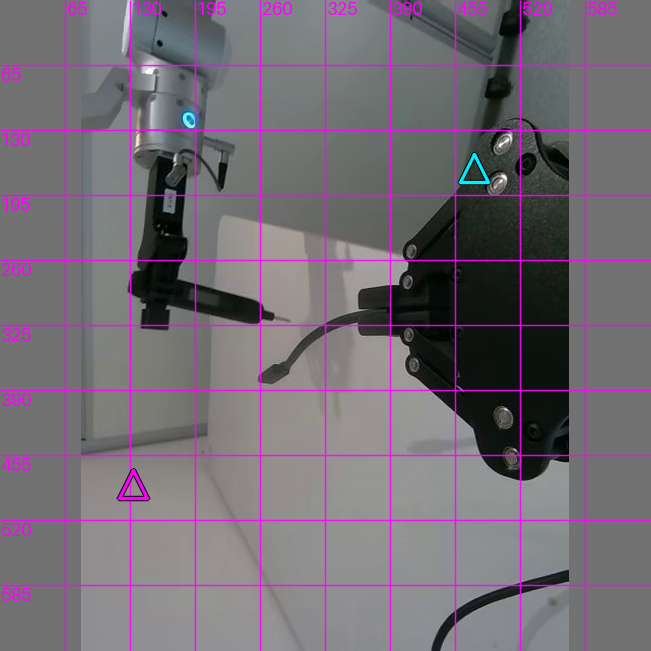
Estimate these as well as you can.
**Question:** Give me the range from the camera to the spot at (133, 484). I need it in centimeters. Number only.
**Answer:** 79.7

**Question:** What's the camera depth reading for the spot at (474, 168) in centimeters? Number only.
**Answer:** 10.4

